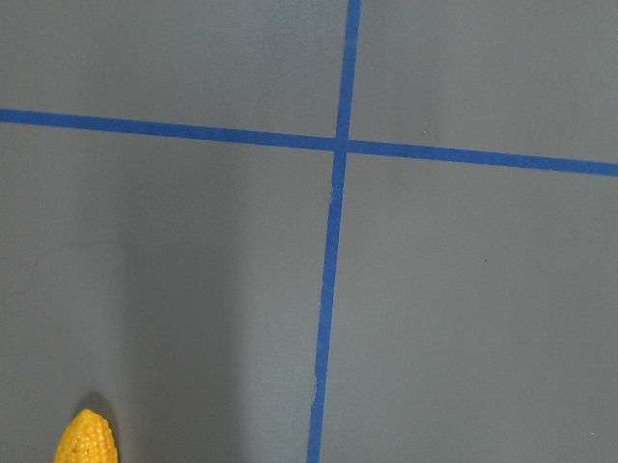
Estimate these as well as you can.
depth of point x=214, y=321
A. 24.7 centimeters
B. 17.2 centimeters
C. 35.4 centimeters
C
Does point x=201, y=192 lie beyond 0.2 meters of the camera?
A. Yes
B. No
A
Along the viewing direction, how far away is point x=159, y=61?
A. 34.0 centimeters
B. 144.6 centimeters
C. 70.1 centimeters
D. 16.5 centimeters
A
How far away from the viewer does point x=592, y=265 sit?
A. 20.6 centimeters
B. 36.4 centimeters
B
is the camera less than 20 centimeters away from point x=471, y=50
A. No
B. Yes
A
